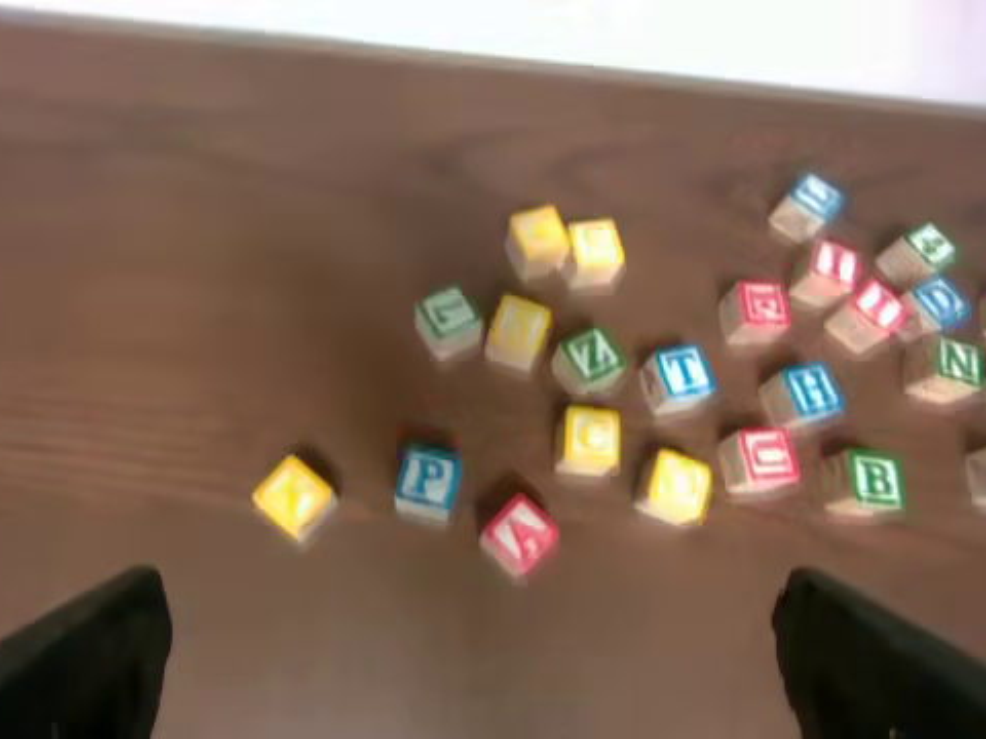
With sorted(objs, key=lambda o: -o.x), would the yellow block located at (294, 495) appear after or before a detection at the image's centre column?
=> after
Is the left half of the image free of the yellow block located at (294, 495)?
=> no
